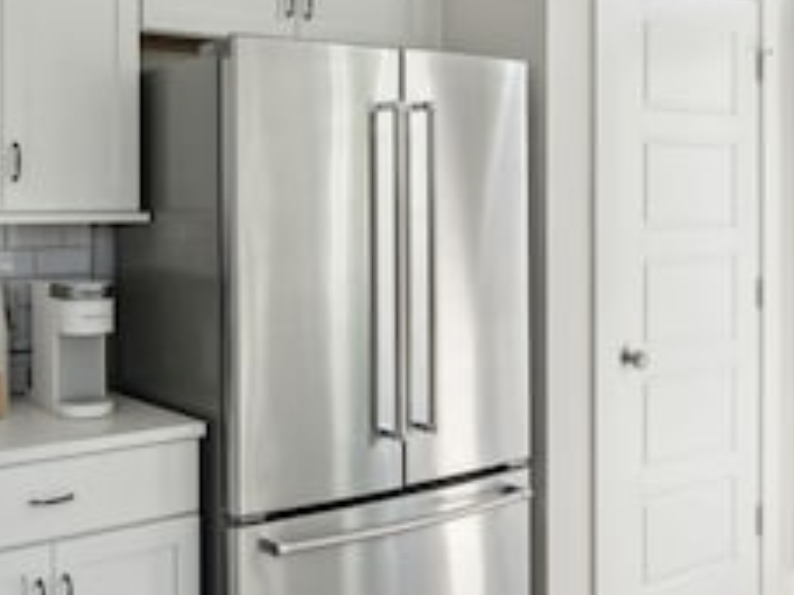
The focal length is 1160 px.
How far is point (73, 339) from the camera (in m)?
2.756
